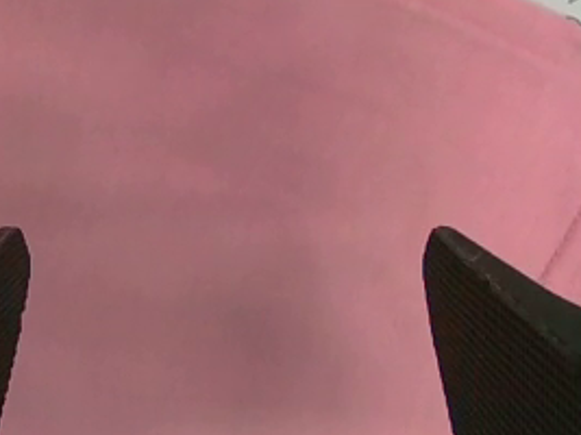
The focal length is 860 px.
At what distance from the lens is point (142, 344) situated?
21.0 cm

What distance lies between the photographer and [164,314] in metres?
0.21

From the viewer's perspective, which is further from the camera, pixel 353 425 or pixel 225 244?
pixel 353 425

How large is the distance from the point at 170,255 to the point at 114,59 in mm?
48

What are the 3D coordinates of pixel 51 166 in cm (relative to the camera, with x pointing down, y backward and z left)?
(-1.2, -19.1, 5.5)

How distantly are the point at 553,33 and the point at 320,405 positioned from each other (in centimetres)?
10.6

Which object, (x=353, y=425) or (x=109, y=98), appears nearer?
(x=109, y=98)

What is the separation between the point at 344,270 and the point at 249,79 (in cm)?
5.2

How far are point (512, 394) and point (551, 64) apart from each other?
110mm

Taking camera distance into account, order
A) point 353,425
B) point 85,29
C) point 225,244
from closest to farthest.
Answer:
point 85,29 < point 225,244 < point 353,425

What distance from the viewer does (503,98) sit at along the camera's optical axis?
19.8 centimetres

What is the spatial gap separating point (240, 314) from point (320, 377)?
0.03 meters

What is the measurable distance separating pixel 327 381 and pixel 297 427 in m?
0.01

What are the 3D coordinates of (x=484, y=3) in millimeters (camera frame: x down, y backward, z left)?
(-48, -190, -43)

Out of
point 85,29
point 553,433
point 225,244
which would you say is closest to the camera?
point 553,433

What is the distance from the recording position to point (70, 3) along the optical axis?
0.588ft

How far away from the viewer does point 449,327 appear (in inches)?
5.47

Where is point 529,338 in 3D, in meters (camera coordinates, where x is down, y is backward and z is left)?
(0.014, -0.101, -0.027)

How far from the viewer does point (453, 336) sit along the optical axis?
0.446 ft

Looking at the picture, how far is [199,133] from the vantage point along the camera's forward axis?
0.632 feet

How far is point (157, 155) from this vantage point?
0.634 ft

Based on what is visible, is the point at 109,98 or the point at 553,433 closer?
the point at 553,433

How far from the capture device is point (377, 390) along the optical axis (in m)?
0.22
